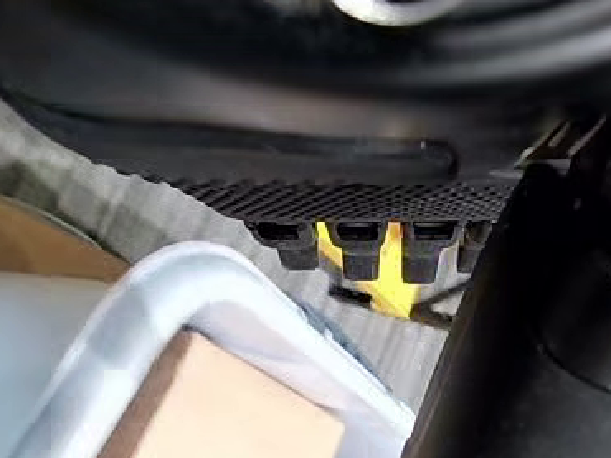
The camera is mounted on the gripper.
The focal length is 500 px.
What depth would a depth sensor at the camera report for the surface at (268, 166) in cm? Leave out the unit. 6.9
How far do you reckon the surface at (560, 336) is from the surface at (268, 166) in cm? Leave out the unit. 4.4
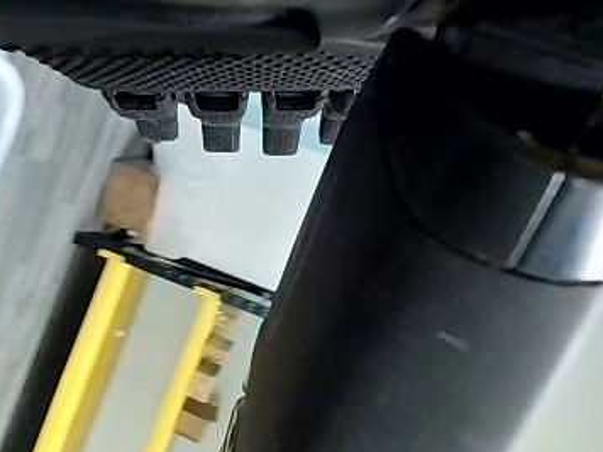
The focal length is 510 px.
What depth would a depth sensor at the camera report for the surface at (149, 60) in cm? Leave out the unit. 8.5
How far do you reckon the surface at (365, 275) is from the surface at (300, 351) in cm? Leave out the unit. 2.0
